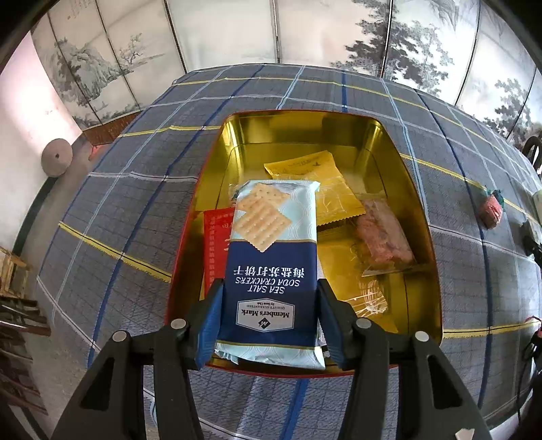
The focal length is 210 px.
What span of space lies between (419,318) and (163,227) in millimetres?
245

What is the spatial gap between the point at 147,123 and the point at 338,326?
0.448m

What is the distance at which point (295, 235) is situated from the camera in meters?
0.119

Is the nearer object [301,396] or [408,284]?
[301,396]

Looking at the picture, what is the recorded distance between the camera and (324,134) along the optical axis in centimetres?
22.1

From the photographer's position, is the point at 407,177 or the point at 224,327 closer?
the point at 224,327

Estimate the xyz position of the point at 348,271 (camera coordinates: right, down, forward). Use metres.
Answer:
(0.057, 0.030, 0.141)

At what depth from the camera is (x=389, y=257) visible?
12.9cm

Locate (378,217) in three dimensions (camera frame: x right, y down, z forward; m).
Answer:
(0.089, -0.011, 0.154)

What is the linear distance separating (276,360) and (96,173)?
40.1 centimetres

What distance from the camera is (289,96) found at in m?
0.314

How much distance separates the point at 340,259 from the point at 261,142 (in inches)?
6.72

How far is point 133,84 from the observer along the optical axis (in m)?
0.869

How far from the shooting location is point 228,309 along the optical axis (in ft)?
0.330

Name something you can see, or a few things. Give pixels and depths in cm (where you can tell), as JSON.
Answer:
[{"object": "checked tablecloth", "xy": [129, 203], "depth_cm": 21.9}, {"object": "clear-wrapped pink snack", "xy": [383, 237]}, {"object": "open gold-lined tin", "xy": [305, 129], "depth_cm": 21.7}, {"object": "yellow packet", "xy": [325, 190], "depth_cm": 17.0}, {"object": "small red sweet", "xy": [491, 210]}, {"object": "red packet", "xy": [215, 244], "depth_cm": 14.4}]

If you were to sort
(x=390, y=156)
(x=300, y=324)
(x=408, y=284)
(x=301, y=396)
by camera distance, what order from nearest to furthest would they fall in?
1. (x=300, y=324)
2. (x=301, y=396)
3. (x=408, y=284)
4. (x=390, y=156)

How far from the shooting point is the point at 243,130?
22.1 cm

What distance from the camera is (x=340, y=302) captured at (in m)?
0.088
